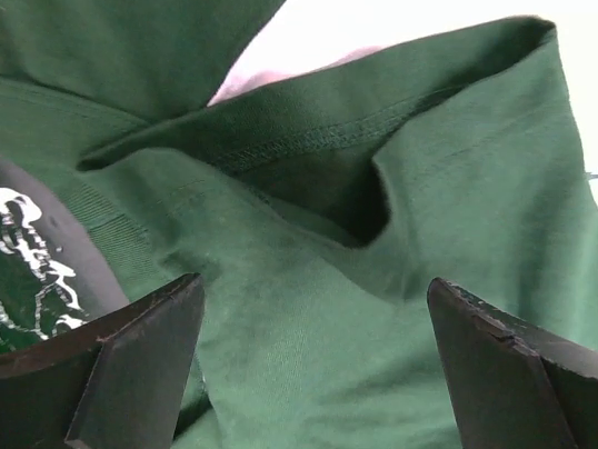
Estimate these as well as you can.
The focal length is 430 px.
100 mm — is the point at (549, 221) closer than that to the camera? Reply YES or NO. NO
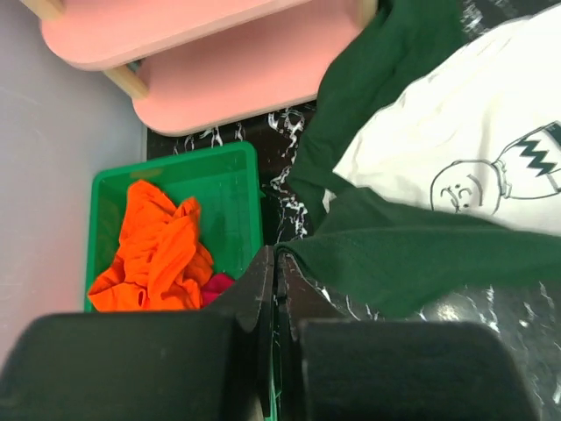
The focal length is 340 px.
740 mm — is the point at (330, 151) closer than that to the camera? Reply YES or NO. YES
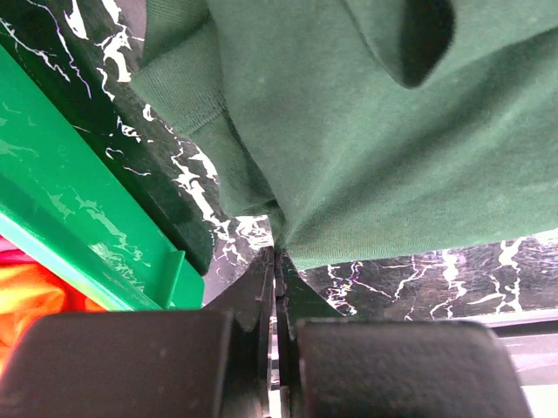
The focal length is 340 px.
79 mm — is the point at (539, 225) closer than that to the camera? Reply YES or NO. NO
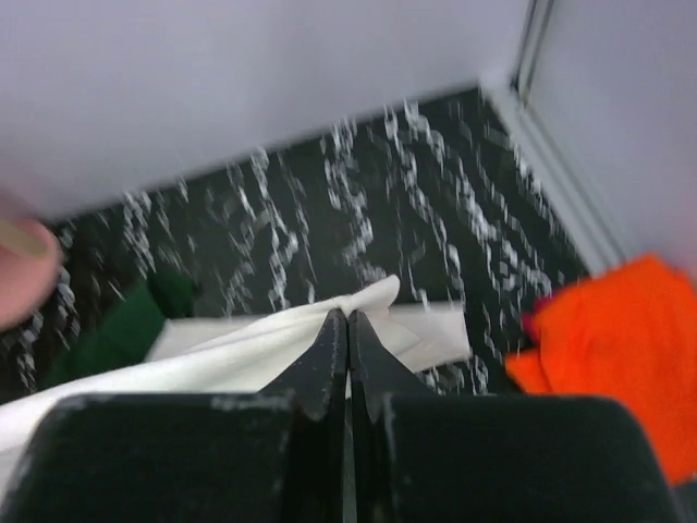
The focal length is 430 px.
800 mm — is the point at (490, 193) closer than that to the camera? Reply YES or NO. YES
